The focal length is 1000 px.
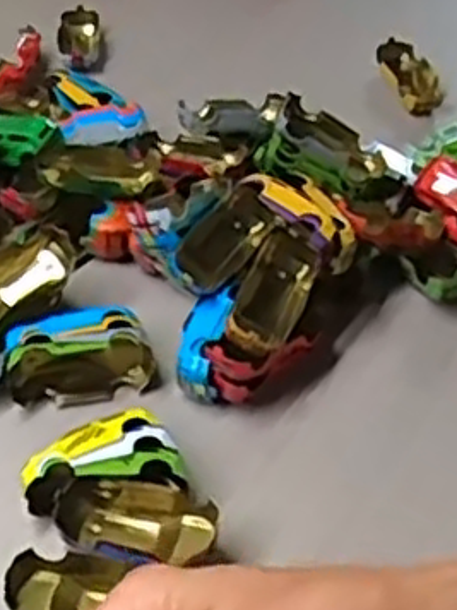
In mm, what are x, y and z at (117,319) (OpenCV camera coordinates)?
(-52, 7, 471)

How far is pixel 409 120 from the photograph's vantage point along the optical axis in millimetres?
641

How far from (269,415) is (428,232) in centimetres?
14.0

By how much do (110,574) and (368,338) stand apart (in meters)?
0.181

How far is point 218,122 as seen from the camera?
0.570 metres

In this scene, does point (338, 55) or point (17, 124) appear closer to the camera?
point (17, 124)

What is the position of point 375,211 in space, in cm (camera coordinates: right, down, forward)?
(7.9, -5.0, 54.1)

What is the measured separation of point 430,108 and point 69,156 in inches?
9.37

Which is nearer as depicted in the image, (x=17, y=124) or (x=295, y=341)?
(x=295, y=341)

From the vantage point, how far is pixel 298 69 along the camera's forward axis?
685mm

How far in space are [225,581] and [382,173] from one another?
0.303 m

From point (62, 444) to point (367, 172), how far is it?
0.236m

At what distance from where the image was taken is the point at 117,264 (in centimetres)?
52.8

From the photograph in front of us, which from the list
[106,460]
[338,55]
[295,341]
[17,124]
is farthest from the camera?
[338,55]

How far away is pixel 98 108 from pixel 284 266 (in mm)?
176

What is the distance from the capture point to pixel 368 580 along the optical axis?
30.4 centimetres

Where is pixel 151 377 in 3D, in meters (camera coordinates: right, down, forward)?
(-0.036, 0.034, 0.473)

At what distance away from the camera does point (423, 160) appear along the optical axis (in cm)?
55.8

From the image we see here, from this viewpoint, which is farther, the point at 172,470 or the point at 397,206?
the point at 397,206

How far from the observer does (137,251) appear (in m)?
0.516

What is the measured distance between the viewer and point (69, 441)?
42.4 centimetres

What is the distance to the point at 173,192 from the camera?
53.7cm

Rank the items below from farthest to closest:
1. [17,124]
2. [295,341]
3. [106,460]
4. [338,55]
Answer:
1. [338,55]
2. [17,124]
3. [295,341]
4. [106,460]
